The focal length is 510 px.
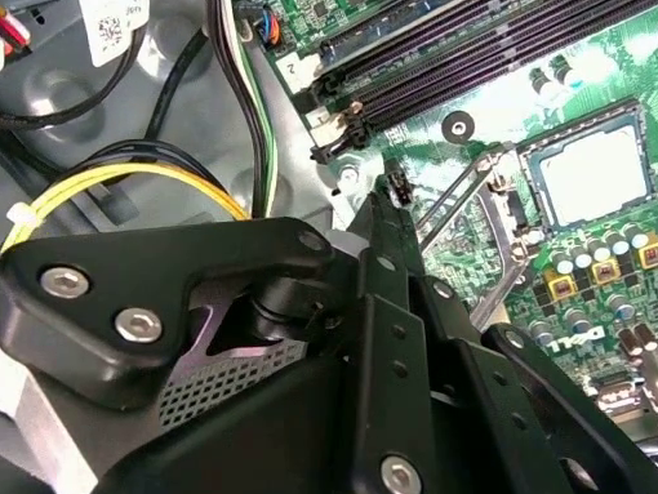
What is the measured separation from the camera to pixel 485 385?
0.289ft

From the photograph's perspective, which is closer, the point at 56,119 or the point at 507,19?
the point at 56,119

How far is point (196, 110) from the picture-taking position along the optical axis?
0.640 ft

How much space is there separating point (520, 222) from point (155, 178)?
148 millimetres

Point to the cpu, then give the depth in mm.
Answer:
(594, 173), 182 mm

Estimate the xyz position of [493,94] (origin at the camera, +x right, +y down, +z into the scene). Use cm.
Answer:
(5.7, -5.2, 17.5)

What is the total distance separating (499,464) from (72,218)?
0.204m

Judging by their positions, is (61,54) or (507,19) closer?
(507,19)

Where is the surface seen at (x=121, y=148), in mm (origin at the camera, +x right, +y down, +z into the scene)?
(-57, -27, 143)

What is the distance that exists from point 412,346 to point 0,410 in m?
0.066

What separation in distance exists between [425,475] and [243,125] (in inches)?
6.24

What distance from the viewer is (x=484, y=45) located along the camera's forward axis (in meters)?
0.163

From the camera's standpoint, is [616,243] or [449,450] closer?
[449,450]

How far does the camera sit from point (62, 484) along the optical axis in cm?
6.7

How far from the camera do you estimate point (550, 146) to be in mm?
180

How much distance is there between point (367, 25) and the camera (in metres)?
0.159

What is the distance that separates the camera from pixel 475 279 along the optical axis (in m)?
0.218

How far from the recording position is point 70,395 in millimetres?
69
